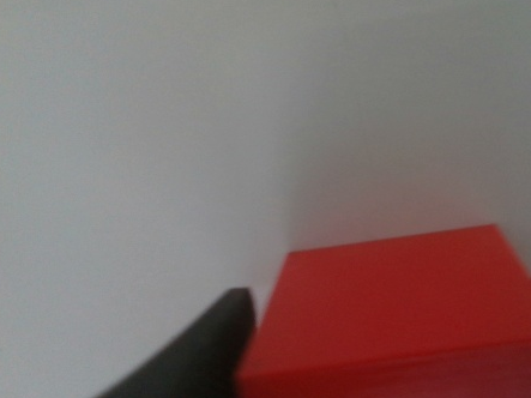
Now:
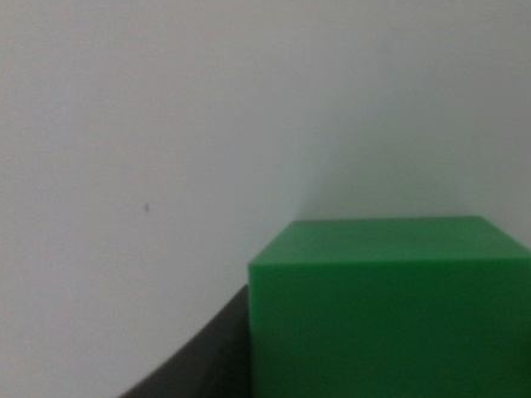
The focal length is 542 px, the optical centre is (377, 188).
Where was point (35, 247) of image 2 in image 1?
out of view
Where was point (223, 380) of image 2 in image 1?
on the gripper
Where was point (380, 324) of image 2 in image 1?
out of view
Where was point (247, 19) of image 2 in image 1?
out of view
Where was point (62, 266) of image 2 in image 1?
out of view
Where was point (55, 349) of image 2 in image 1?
out of view
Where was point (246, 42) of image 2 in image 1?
out of view
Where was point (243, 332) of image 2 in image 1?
on the gripper
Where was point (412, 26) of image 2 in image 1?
out of view
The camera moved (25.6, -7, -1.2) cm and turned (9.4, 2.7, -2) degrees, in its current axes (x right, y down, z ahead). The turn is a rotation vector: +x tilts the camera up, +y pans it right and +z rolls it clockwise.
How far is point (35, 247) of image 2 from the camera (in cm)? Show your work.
In image 1: out of view, so can't triangulate
Depth by eye ≈ 14.8 cm
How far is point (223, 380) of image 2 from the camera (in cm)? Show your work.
In image 1: it moves with the camera, so can't triangulate
Depth by eye ≈ 8.8 cm
